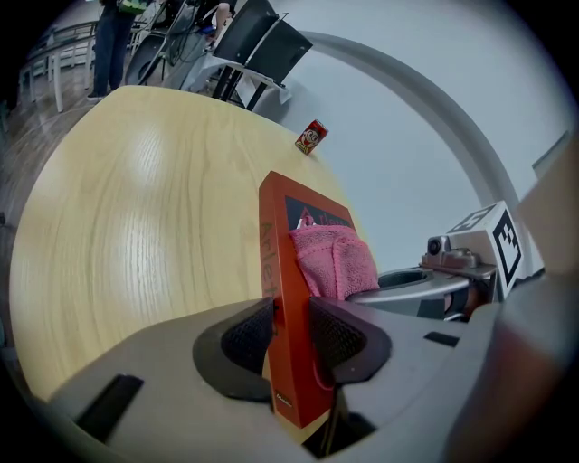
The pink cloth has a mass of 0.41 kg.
How far away from the viewer does the orange-red book at (281,272) sit? Round it. 0.10 m
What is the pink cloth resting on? The pink cloth is resting on the orange-red box-like or book-like object.
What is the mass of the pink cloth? The pink cloth has a mass of 0.41 kg.
Can you tell how far the point at (215,314) is from the camera? Round it. 0.08 m
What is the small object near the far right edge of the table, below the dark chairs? It is a small red can.
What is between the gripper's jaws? An orange-red book or box
